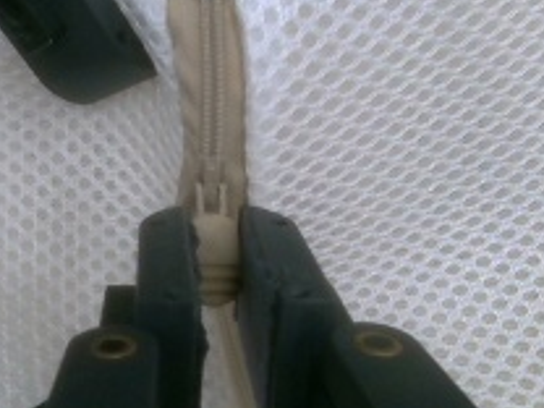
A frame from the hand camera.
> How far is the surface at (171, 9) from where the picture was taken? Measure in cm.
11.2 cm
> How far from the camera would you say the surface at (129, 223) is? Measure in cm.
12.7 cm
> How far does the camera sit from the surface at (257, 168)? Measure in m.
0.142 m
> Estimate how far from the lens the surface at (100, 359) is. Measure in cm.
6.3 cm
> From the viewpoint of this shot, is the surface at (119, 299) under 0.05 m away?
no
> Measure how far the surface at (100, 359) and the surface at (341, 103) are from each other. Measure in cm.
10.0 cm
